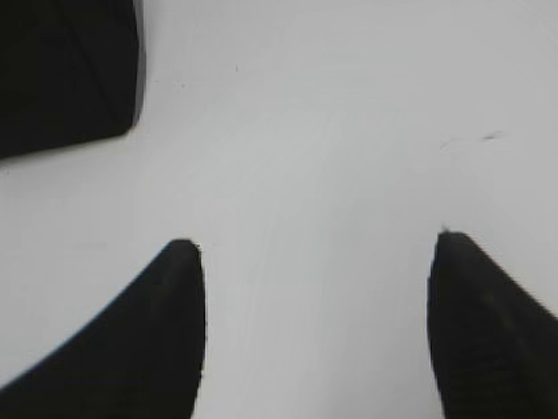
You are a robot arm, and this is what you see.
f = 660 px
Looking at this photo, what's the depth of the bag near x=14, y=15? No need to be exact. Use a full sentence.
The bag near x=14, y=15 is at a depth of 0.32 m.
Is the camera more than 0.9 m away from the spot at x=246, y=191?
no
closest to cam between the spot at x=443, y=258 and the spot at x=541, y=261? Use a full sentence.
Checking the spot at x=443, y=258 against the spot at x=541, y=261, the one with less depth is the spot at x=443, y=258.
The spot at x=67, y=122 — depth? No need to be exact. Use a full sentence.
By my estimate, the spot at x=67, y=122 is 0.39 m from the camera.
Distance of the spot at x=389, y=47 from the lens? No need to be exact. Use a full sentence.
The range from the camera to the spot at x=389, y=47 is 0.42 m.
Distance from the bag near x=14, y=15 to the spot at x=246, y=191? No need to be exact. Use a full sentence.
The actual distance between the spot at x=246, y=191 and the bag near x=14, y=15 is close to 0.15 m.
Guess how far the spot at x=452, y=6 is from the lens. No need to be exact. Use a full sentence.
The spot at x=452, y=6 appears at a camera distance of 0.43 m.
